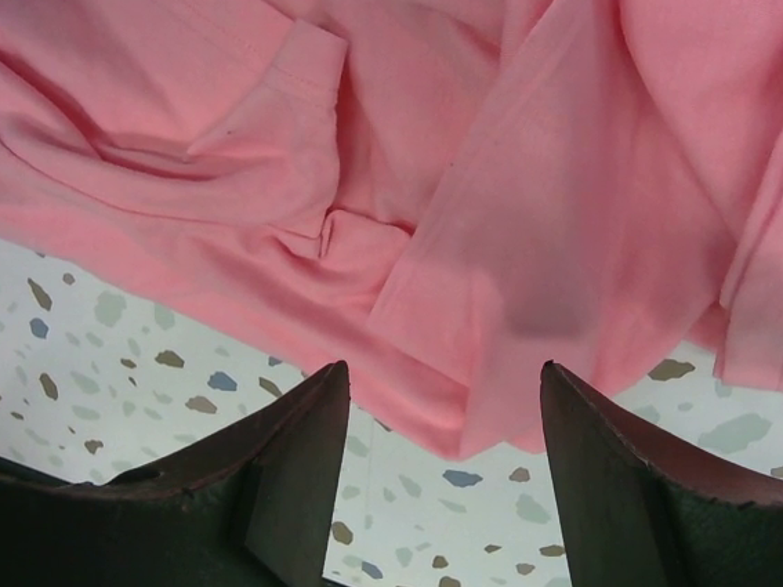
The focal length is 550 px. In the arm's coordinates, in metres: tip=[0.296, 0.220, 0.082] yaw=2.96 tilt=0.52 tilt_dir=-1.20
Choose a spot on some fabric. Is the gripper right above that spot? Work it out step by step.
Fabric: pixel (187, 105)
Where the gripper would land: (484, 306)
Error right in the image ≈ -0.127 m
Error up in the image ≈ 0.062 m
Image right, in the arm's axes = (cos(yaw), sin(yaw)) = (cos(2.96), sin(2.96)) = (-0.984, 0.181)
Image up, in the arm's axes = (-sin(yaw), cos(yaw)) = (-0.181, -0.984)
Move = error right × image right + error up × image up = -0.127 × (-0.984, 0.181) + 0.062 × (-0.181, -0.984) = (0.114, -0.084) m
New position = tip + move = (0.296, 0.220) + (0.114, -0.084) = (0.410, 0.136) m
Distance to move = √(0.114² + (-0.084)²) = 0.142 m
Lined up (within 0.02 m)? 0.142 ≥ 0.02, so no
